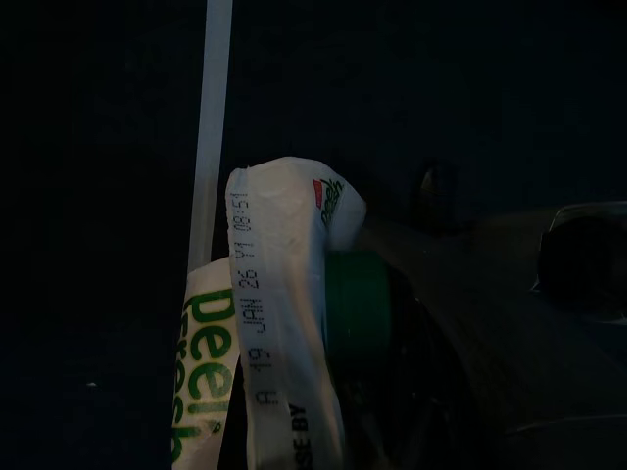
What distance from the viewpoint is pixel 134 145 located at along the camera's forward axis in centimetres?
52.6

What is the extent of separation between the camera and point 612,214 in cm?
30.8

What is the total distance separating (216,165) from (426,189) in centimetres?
34.1

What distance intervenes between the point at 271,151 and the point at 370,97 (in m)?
0.176

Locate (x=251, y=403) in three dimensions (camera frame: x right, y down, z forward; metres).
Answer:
(-0.010, 0.027, 0.063)

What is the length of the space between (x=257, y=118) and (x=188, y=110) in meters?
0.096

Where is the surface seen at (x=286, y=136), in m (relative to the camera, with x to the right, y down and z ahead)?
(-0.045, -0.147, 0.591)

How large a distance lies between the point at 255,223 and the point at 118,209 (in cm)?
52.1

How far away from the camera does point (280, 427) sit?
2.44 inches

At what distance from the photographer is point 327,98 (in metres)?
0.596

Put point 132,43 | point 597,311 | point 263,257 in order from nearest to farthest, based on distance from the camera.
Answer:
point 263,257
point 597,311
point 132,43

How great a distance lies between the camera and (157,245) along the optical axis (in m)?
0.549

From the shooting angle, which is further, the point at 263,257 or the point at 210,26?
the point at 210,26

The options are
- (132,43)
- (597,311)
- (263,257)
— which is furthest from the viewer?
(132,43)

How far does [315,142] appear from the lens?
1.984 ft

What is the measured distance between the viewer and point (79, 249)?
523 mm

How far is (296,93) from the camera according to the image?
0.583 meters

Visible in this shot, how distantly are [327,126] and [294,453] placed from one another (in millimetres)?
579

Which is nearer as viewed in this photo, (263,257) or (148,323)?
(263,257)

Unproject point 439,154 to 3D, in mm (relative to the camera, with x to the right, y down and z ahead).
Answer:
(204, -134, 656)

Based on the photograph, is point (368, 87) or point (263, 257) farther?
point (368, 87)

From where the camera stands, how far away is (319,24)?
1.876 feet

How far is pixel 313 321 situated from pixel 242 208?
27mm
